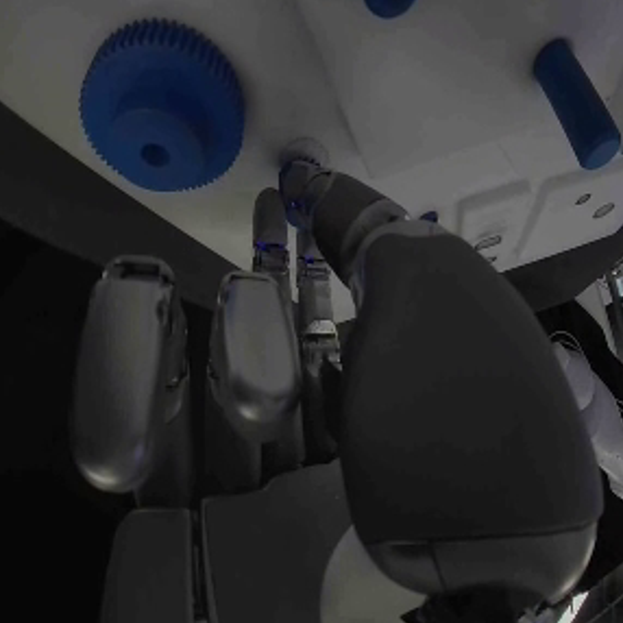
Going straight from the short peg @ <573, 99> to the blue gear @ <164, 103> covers 13.2 centimeters.
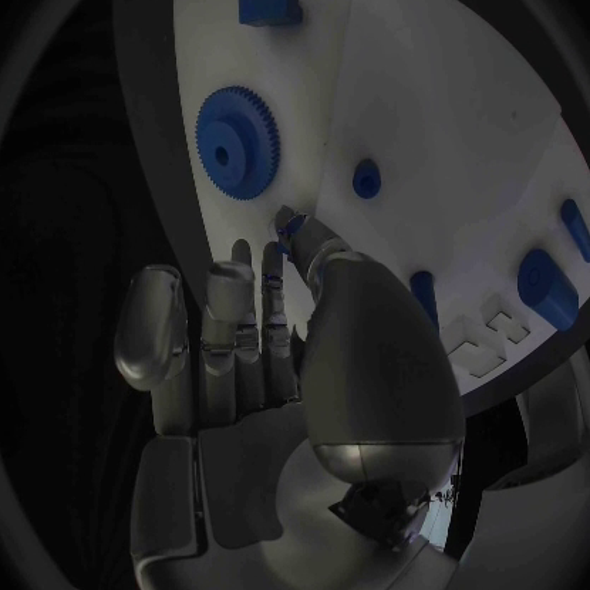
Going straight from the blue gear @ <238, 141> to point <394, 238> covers 10.3 centimeters.
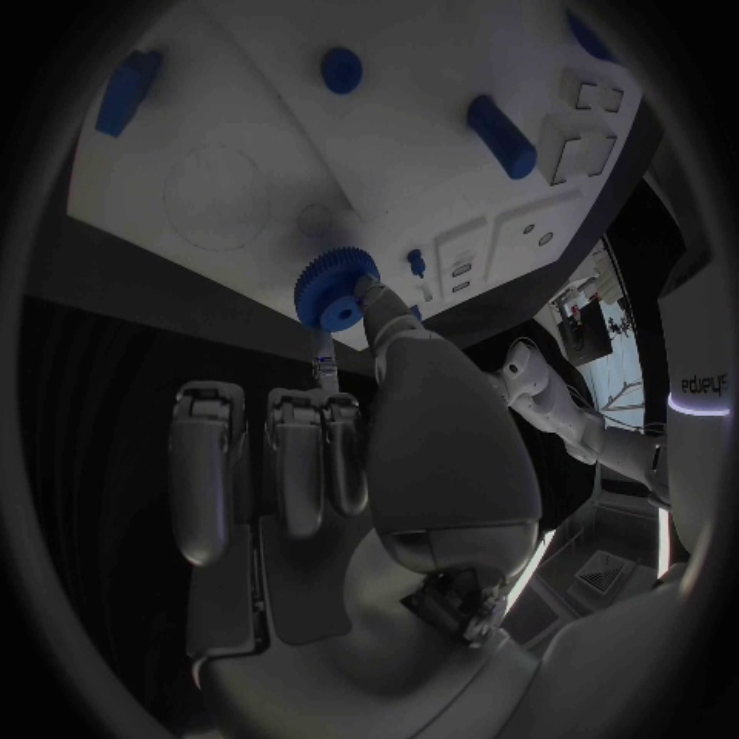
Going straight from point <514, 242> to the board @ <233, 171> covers 26.2 centimeters.
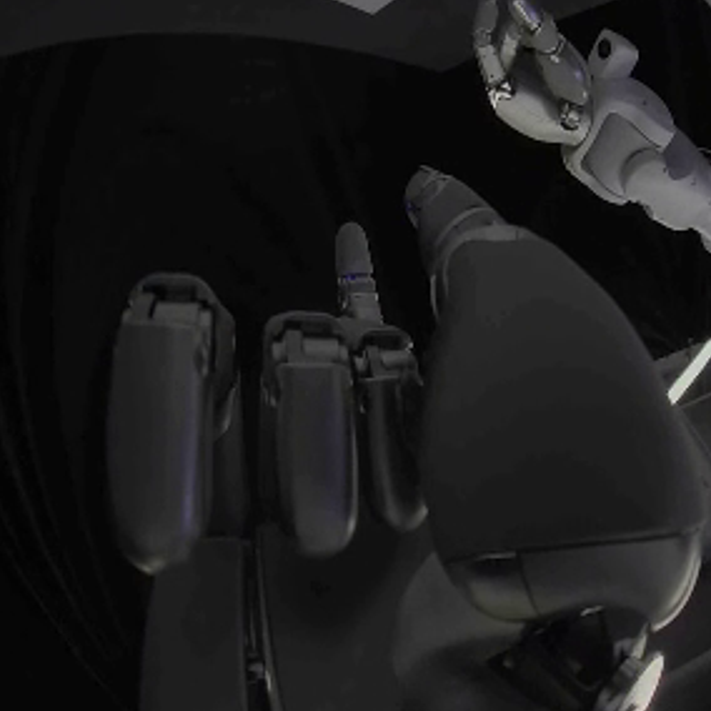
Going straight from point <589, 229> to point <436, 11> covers 80.8 centimeters.
